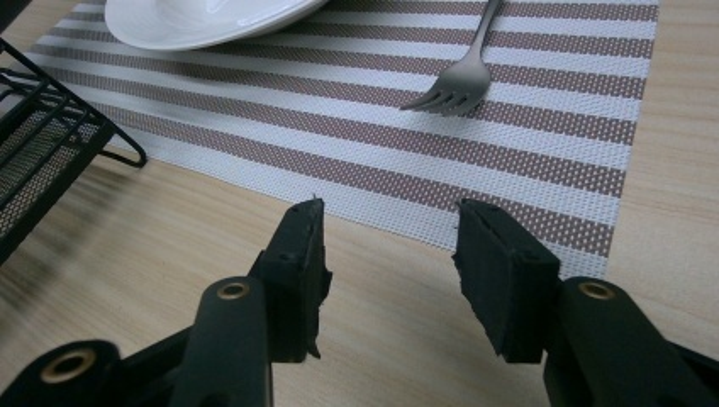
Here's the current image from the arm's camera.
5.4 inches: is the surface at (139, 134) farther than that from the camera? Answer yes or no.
yes

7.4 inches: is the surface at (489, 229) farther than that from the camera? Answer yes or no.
no

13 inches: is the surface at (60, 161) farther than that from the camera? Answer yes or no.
no

